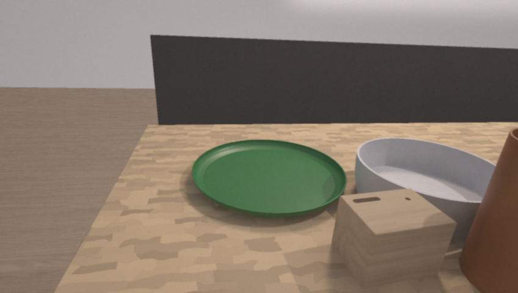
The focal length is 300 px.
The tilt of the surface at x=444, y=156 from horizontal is 85°.
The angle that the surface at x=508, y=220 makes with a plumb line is 0°.
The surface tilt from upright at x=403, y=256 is 0°.
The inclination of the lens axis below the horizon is 23°.
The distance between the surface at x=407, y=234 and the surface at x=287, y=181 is 0.164 m.
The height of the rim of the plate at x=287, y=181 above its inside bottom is 0.011 m.
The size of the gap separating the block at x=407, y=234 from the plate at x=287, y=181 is 0.034 m.
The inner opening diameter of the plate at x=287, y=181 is 0.182 m.
